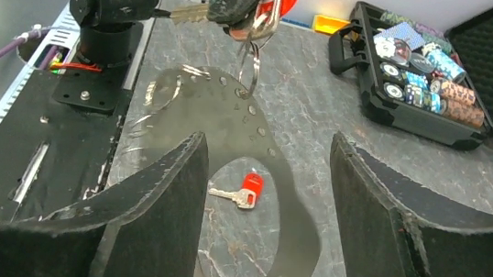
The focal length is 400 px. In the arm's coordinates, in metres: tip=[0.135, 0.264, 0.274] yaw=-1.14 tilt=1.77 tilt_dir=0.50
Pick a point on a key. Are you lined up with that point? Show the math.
Key: pixel (244, 197)
Going straight down, the gripper lands: below the picture
Error right in the picture ≈ 0.059 m
Error up in the picture ≈ 0.164 m
Picture right, in the arm's axes = (cos(yaw), sin(yaw)) = (cos(-1.14), sin(-1.14)) = (0.418, -0.909)
Picture up, in the arm's axes = (-sin(yaw), cos(yaw)) = (0.909, 0.418)
Move = error right · picture right + error up · picture up = 0.059 · (0.418, -0.909) + 0.164 · (0.909, 0.418) = (0.174, 0.015) m
Target = tip + move = (0.135, 0.264) + (0.174, 0.015) = (0.309, 0.279) m
Length of the move = √(0.174² + 0.015²) = 0.175 m
Lined up (within 0.02 m)? 0.175 ≥ 0.02, so no
